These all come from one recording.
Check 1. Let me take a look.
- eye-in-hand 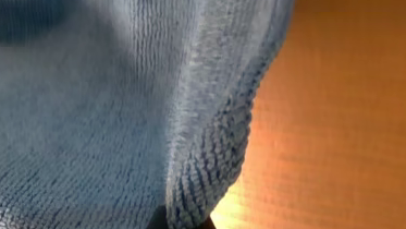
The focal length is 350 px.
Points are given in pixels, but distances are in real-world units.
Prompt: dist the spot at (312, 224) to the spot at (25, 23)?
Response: 18.5 centimetres.

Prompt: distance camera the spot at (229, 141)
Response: 8.8 centimetres.

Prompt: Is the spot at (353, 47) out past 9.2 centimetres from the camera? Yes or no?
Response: Yes.

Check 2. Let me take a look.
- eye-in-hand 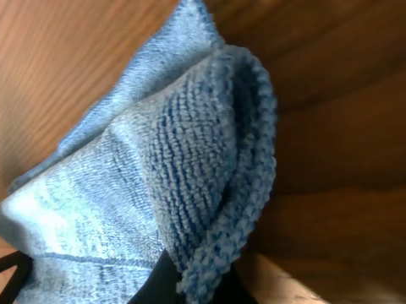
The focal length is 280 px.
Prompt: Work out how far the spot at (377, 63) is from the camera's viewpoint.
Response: 6.5 centimetres.

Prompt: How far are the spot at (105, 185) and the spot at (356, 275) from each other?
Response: 10.5 centimetres.

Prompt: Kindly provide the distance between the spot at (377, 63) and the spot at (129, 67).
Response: 8.8 centimetres.

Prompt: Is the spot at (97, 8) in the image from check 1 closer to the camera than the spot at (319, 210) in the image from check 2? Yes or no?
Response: No.

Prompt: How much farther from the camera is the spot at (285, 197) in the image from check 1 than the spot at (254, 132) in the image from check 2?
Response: 11.8 centimetres.

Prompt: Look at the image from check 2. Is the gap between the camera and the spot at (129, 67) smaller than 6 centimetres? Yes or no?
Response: No.

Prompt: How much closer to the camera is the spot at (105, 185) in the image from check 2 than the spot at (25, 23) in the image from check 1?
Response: 4.1 centimetres.

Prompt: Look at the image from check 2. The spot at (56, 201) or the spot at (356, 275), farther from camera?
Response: The spot at (56, 201).

